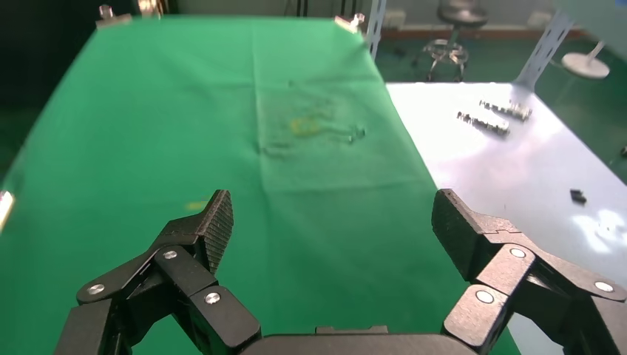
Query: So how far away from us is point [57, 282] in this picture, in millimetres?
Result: 337
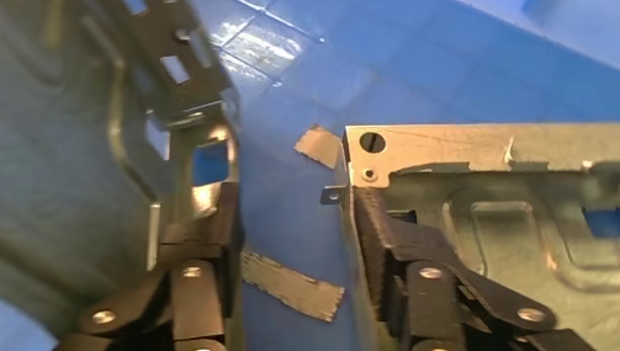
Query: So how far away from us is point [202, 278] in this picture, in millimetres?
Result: 111
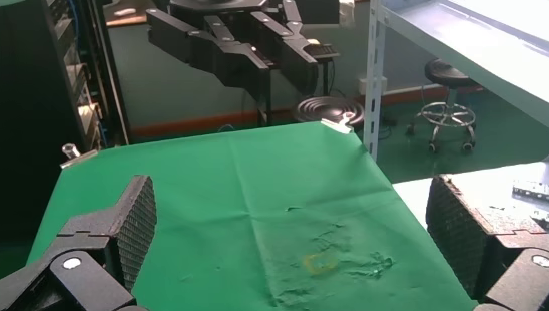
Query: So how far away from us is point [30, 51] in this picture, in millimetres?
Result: 1529
